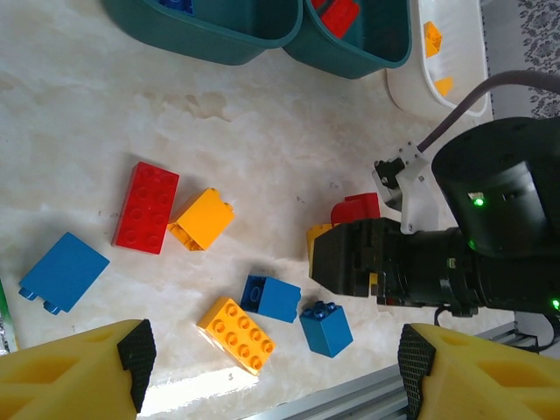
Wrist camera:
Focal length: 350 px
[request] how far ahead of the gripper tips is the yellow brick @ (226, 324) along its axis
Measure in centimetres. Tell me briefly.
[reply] 13.9 centimeters more.
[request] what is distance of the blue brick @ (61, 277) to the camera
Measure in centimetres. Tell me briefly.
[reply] 20.5 centimeters, roughly.
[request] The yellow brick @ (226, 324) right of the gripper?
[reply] No.
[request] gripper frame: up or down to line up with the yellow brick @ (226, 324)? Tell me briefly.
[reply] Move the gripper down.
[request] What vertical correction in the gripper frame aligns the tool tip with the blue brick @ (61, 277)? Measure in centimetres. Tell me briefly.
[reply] The gripper should go 5.3 centimeters down.
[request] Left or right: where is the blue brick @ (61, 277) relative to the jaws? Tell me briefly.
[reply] From what I can see, left.
